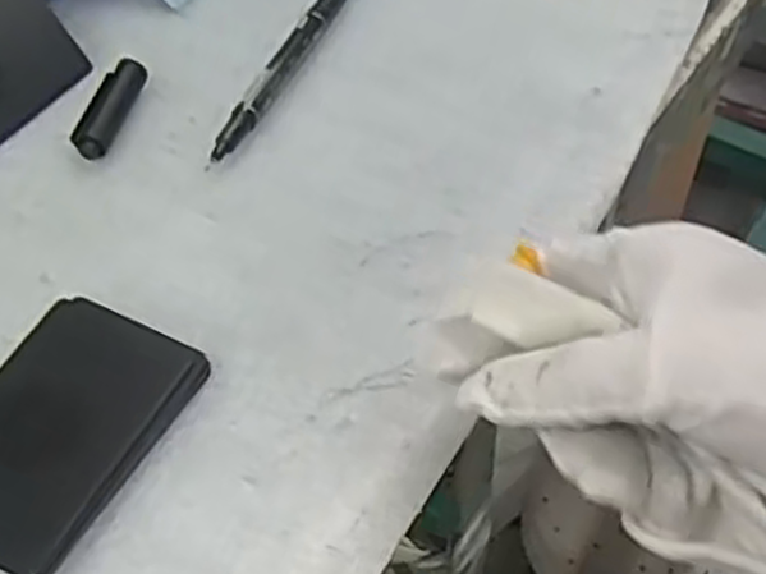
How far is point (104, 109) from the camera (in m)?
0.38
